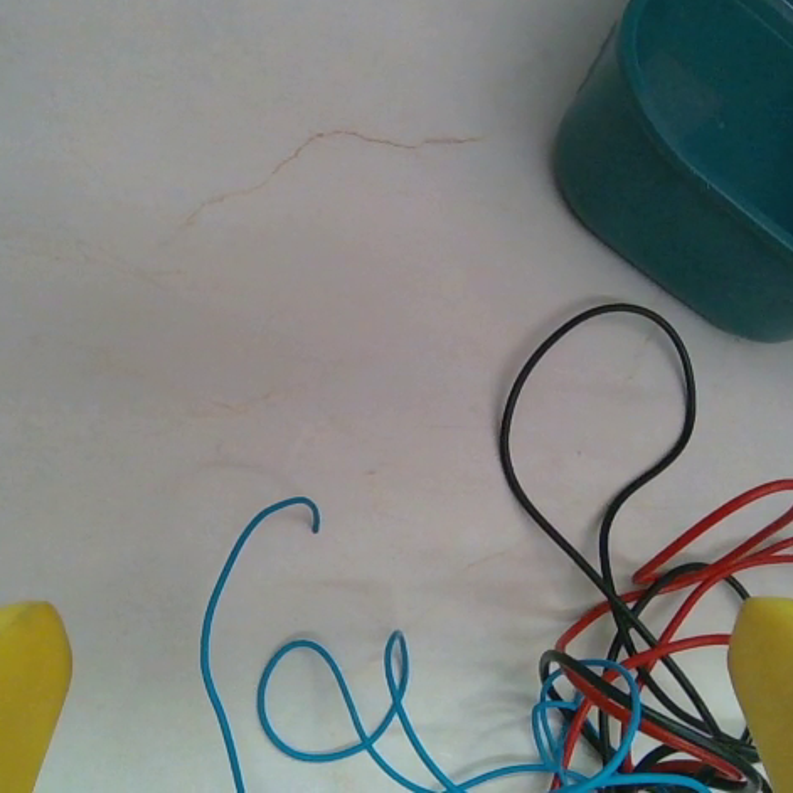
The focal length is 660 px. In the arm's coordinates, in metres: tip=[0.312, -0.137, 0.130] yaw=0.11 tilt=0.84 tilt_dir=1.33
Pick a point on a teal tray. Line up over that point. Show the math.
Teal tray: at (739, 149)
Going straight down, the gripper lands at: (261, 625)
Offset right in the picture ≈ 0.222 m
Offset up in the picture ≈ 0.216 m
Picture right, in the arm's axes = (cos(yaw), sin(yaw)) = (cos(0.11), sin(0.11)) = (0.994, 0.110)
Picture up, in the arm's axes = (-sin(yaw), cos(yaw)) = (-0.110, 0.994)
Move = offset right · picture right + offset up · picture up = 0.222 · (0.994, 0.110) + 0.216 · (-0.110, 0.994) = (0.197, 0.239) m
Goal = tip + move = (0.312, -0.137) + (0.197, 0.239) = (0.509, 0.102) m
Length of the move = √(0.197² + 0.239²) = 0.310 m
Lined up to begin with (within 0.02 m)? 0.310 ≥ 0.02, so no
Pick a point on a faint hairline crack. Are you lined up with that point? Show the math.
Faint hairline crack: at (324, 135)
Going straight down, the gripper lands at: (261, 625)
Offset right in the picture ≈ 0.014 m
Offset up in the picture ≈ 0.173 m
Picture right, in the arm's axes = (cos(yaw), sin(yaw)) = (cos(0.11), sin(0.11)) = (0.994, 0.110)
Picture up, in the arm's axes = (-sin(yaw), cos(yaw)) = (-0.110, 0.994)
Move = offset right · picture right + offset up · picture up = 0.014 · (0.994, 0.110) + 0.173 · (-0.110, 0.994) = (-0.005, 0.174) m
Goal = tip + move = (0.312, -0.137) + (-0.005, 0.174) = (0.307, 0.037) m
Length of the move = √((-0.005)² + 0.174²) = 0.174 m
Lined up (within 0.02 m)? 0.174 ≥ 0.02, so no
